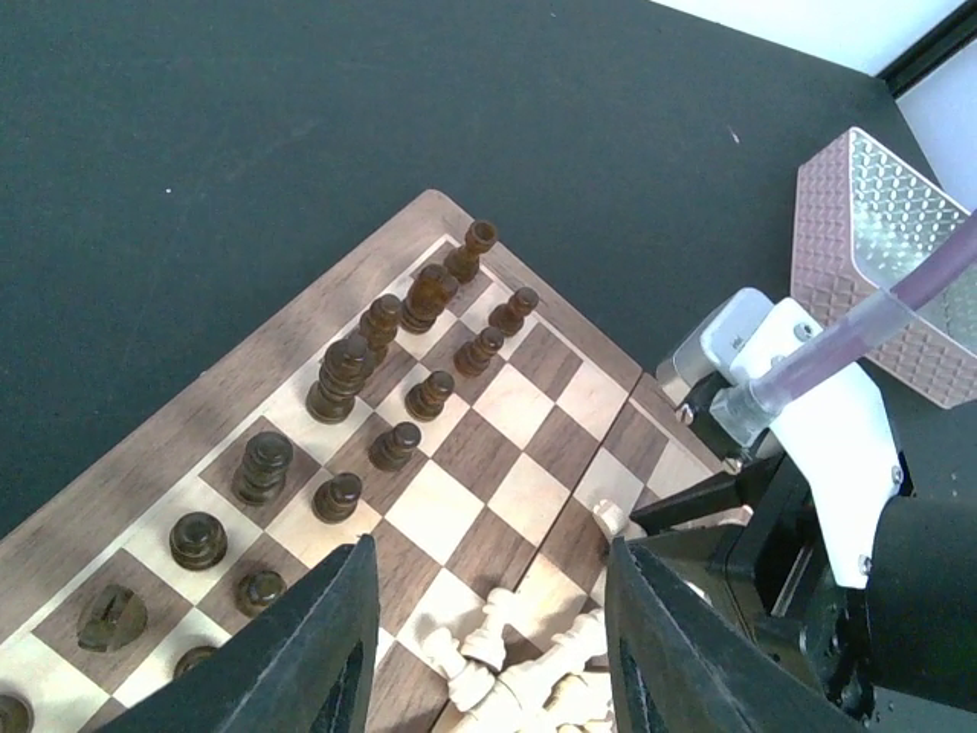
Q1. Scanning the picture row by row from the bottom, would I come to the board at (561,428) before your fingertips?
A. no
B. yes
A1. A

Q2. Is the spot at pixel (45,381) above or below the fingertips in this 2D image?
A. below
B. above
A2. B

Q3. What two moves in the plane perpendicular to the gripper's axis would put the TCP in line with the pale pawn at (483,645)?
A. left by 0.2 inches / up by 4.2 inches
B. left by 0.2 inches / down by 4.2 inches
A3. B

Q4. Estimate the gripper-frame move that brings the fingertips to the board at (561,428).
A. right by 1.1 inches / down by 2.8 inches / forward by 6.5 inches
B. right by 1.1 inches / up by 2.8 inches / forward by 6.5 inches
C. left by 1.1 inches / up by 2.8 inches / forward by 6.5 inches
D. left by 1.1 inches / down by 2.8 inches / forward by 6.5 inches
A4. A

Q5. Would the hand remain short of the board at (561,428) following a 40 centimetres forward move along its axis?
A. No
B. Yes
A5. A

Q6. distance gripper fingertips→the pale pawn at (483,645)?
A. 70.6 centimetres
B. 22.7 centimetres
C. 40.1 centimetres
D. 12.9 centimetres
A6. D

